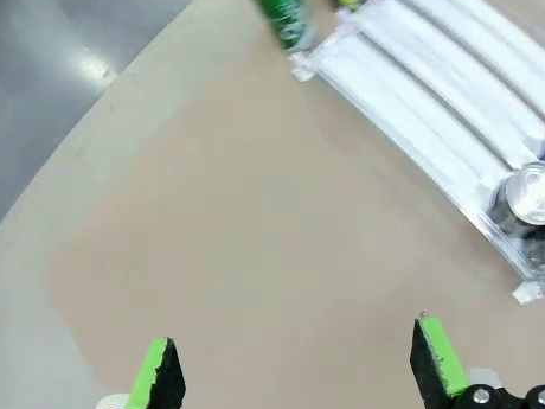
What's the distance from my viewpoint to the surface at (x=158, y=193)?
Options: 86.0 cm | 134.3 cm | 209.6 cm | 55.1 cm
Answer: 55.1 cm
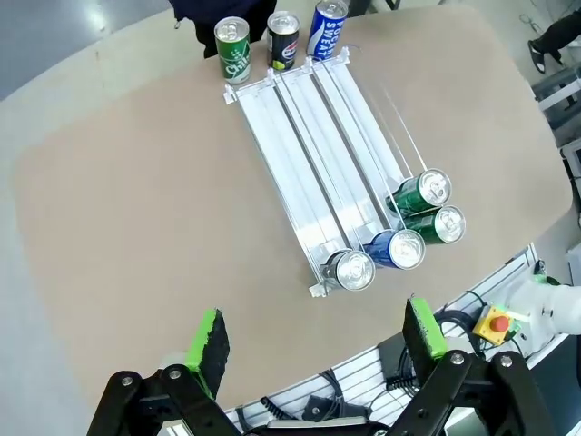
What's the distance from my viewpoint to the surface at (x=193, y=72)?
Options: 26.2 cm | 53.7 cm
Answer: 53.7 cm
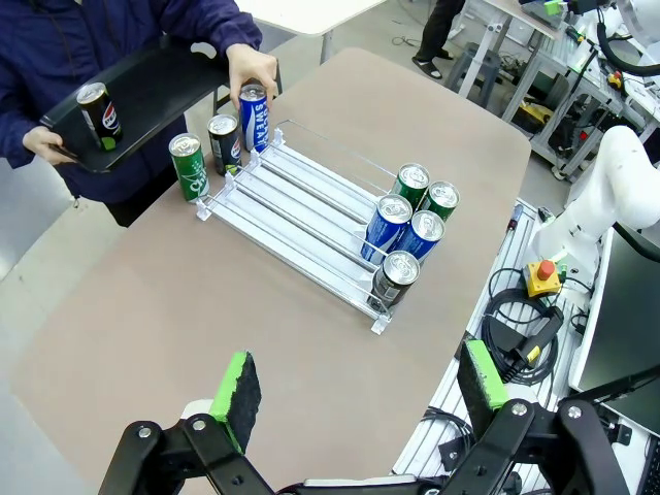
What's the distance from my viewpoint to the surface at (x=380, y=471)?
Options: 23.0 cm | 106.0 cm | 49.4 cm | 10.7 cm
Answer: 49.4 cm
